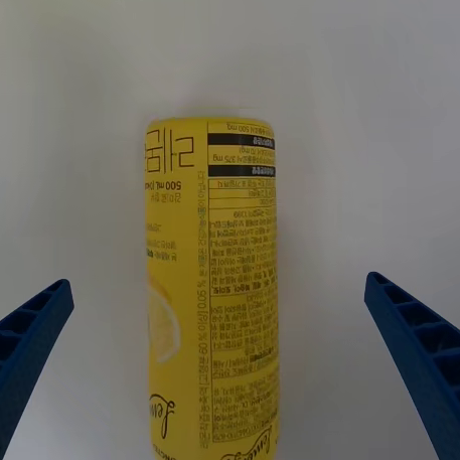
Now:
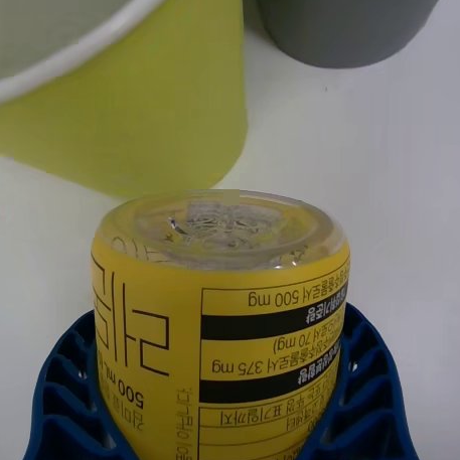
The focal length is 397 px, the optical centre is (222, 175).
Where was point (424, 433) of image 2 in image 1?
[354, 267]
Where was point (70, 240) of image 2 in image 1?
out of view
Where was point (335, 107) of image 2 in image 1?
out of view
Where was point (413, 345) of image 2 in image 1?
[363, 173]
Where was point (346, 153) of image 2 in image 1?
out of view
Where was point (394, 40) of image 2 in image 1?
out of view
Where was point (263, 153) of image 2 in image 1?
out of view
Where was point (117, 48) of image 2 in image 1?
out of view
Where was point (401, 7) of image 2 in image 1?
out of view
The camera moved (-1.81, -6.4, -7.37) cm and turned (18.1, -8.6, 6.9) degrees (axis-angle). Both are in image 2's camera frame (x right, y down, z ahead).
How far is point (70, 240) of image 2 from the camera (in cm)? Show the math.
Match in image 1: out of view, so can't triangulate
Depth by eye ≈ 35.4 cm
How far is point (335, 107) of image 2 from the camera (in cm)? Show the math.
Match in image 1: out of view, so can't triangulate
Depth by eye ≈ 35.3 cm
